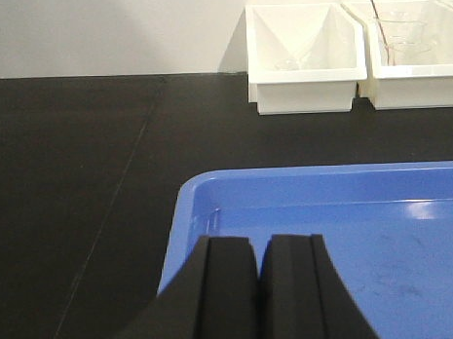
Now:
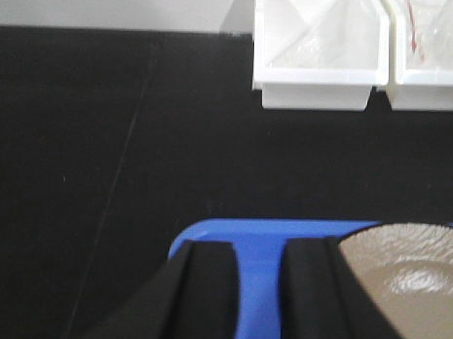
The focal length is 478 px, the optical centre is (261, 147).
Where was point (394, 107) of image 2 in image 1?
[376, 107]
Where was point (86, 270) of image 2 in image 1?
[102, 223]
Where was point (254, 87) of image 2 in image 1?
[250, 98]
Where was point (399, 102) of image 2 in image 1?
[381, 101]
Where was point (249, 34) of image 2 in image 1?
[245, 71]
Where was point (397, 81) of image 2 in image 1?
[375, 76]
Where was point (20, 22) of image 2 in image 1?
[42, 73]
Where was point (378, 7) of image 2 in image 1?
[352, 21]
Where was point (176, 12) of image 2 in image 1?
[179, 55]
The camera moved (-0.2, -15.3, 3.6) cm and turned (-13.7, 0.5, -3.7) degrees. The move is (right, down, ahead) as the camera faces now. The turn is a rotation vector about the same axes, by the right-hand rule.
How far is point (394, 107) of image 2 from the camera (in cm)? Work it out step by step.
Match in image 1: (376, 107)
Lens distortion: small
With the camera's turn undone = (376, 107) rotated by (13.7, -0.5, 3.7) degrees = (383, -5)
Parallax in y = -5 - 107 = -112 px
Pixels from centre = -5 - 147 = -152 px
Depth = (focal length × move down - pixels from centre × move ahead) / parallax = (478 × (-15.3) - (-152) × 3.6) / (-112) = (-7313.4 - (-547.2)) / (-112) = -6766.2 / (-112) = 60.4 cm
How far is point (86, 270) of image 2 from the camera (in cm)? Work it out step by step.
Match in image 1: (102, 223)
Lens distortion: small
With the camera's turn undone = (102, 223) rotated by (13.7, -0.5, 3.7) degrees = (98, 98)
Parallax in y = 98 - 270 = -172 px
Pixels from centre = 98 - 147 = -49 px
Depth = (focal length × move down - pixels from centre × move ahead) / parallax = (478 × (-15.3) - (-49) × 3.6) / (-172) = (-7313.4 - (-176.4)) / (-172) = -7137 / (-172) = 41.5 cm
